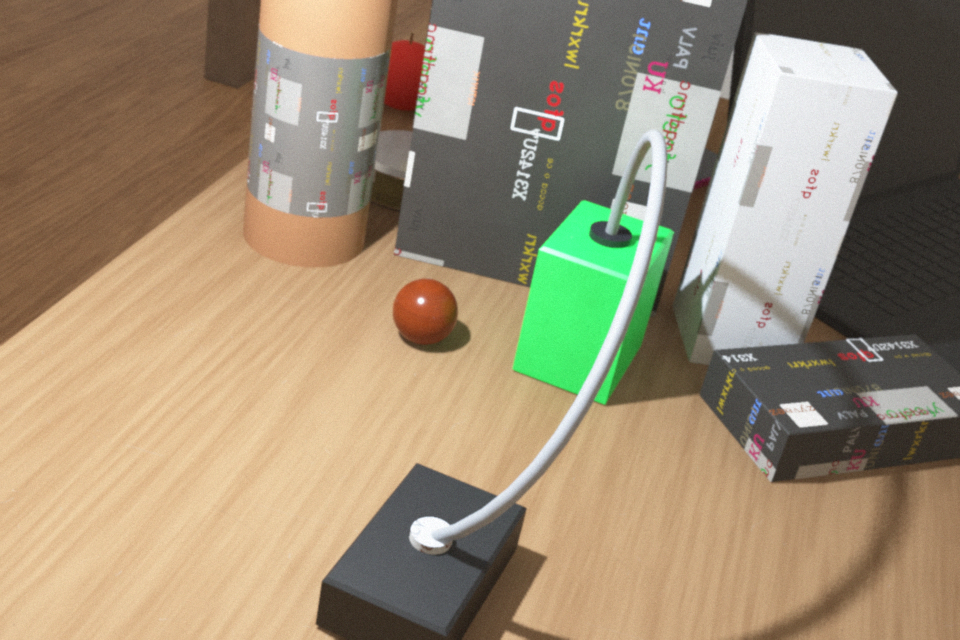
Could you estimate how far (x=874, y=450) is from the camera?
0.76 metres

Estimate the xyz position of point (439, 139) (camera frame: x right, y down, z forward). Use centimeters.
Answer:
(-2.8, -12.4, 84.5)

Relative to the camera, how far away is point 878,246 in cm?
102.4

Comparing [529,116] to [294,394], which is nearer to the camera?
[294,394]

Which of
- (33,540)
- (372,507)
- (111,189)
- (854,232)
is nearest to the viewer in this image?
(33,540)

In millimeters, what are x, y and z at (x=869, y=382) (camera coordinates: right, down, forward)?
(249, 40, 788)

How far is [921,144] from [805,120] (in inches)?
17.07

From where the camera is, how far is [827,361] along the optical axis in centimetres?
80.1

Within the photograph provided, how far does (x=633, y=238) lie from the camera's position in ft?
2.55

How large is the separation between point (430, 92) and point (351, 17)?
0.08 m

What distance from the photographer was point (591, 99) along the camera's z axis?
0.81 m

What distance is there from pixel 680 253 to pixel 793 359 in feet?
0.67

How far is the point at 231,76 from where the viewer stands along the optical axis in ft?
10.08

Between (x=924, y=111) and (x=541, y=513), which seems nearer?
(x=541, y=513)

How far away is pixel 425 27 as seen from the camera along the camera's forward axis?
1.33 metres

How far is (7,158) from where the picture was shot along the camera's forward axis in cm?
257.7

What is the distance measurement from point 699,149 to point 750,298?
10.4 centimetres

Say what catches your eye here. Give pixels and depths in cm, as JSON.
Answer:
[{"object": "box", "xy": [836, 405], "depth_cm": 75.8}]
